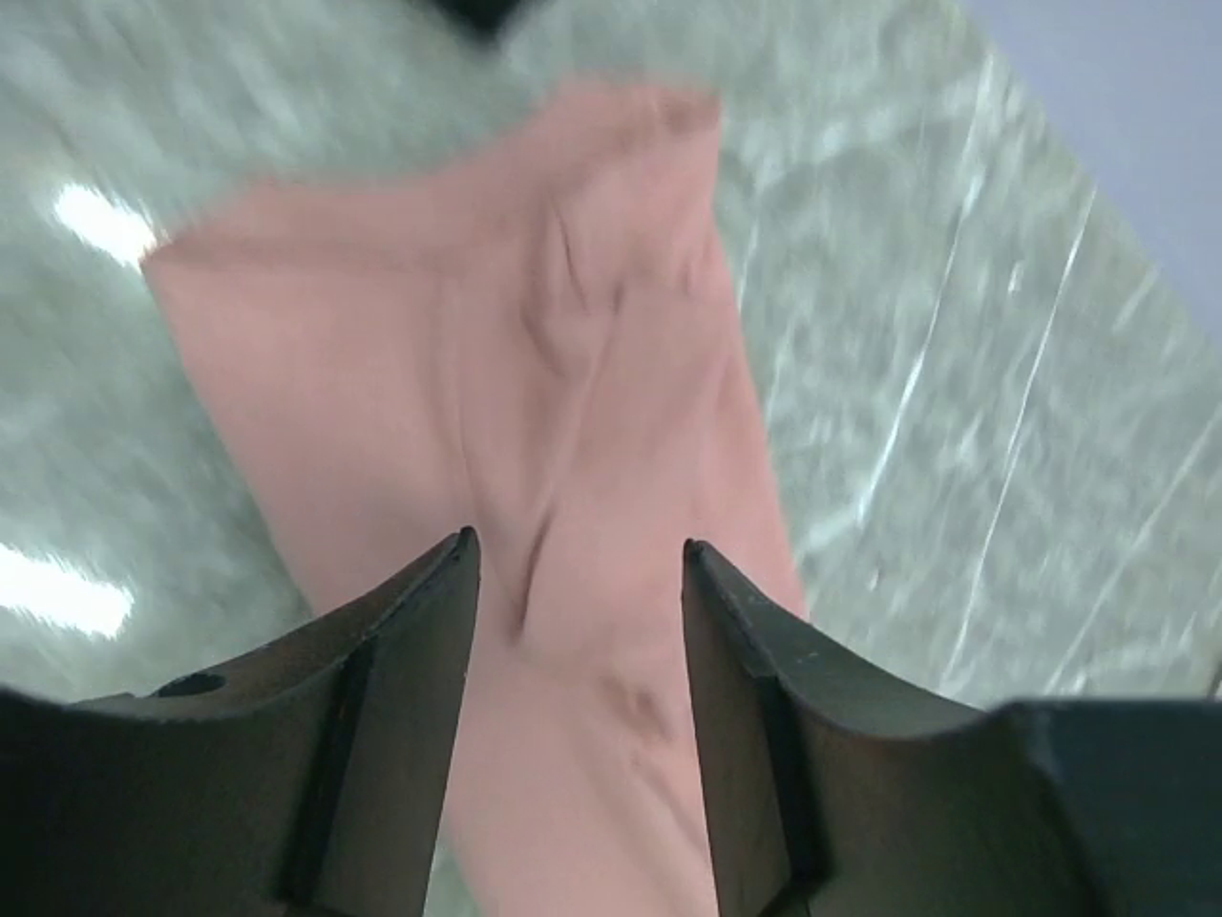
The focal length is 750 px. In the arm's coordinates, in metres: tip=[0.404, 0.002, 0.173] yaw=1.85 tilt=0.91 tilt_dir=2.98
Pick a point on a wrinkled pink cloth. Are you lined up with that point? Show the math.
Wrinkled pink cloth: at (489, 342)
Going straight down, the gripper lands at: (396, 473)
Error right in the picture ≈ 0.038 m
Error up in the picture ≈ 0.052 m
Picture right, in the arm's axes = (cos(yaw), sin(yaw)) = (cos(1.85), sin(1.85)) = (-0.276, 0.961)
Picture up, in the arm's axes = (-sin(yaw), cos(yaw)) = (-0.961, -0.276)
Move = error right × picture right + error up × picture up = 0.038 × (-0.276, 0.961) + 0.052 × (-0.961, -0.276) = (-0.060, 0.022) m
Target = tip + move = (0.404, 0.002) + (-0.060, 0.022) = (0.344, 0.024) m
Distance to move = √((-0.060)² + 0.022²) = 0.064 m
Lined up (within 0.02 m)? 0.064 ≥ 0.02, so no
